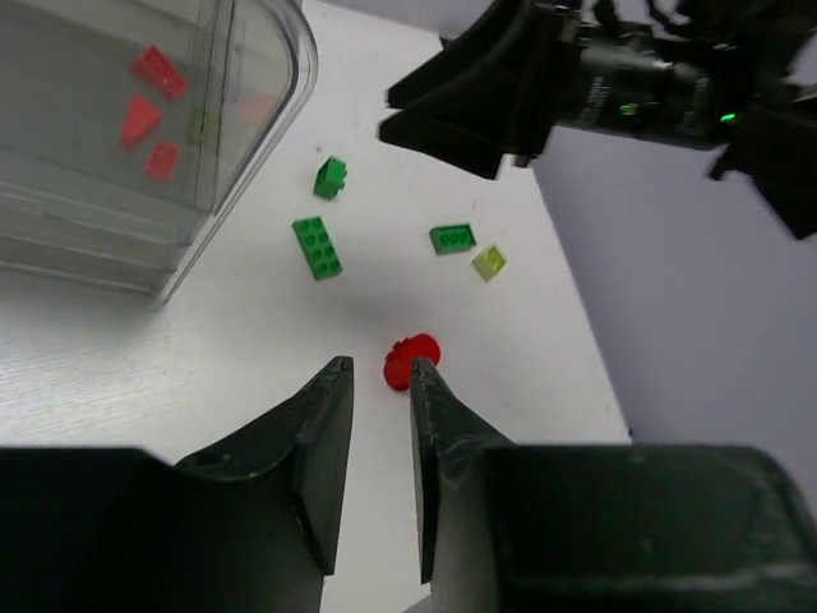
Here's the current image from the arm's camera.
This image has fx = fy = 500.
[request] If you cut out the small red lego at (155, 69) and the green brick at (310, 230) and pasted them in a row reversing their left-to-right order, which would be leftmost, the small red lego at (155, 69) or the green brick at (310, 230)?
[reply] The green brick.
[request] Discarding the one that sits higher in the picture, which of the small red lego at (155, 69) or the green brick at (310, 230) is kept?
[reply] The green brick.
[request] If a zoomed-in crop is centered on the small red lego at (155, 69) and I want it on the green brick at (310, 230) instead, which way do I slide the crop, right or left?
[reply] Right.
